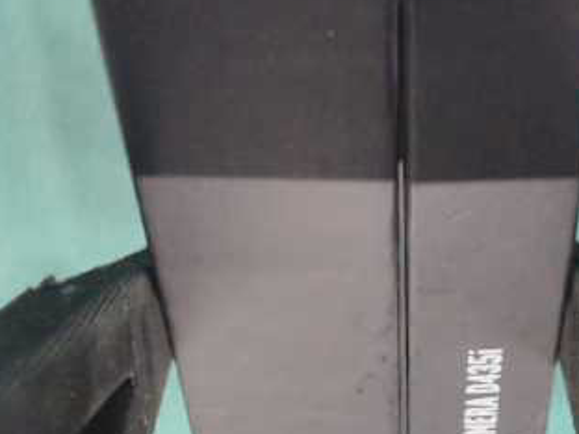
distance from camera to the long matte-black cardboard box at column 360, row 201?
0.135 m, roughly.

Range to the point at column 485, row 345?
The point at column 485, row 345 sits about 0.150 m away.

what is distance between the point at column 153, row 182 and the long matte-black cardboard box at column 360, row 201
That's roughly 0.024 m.

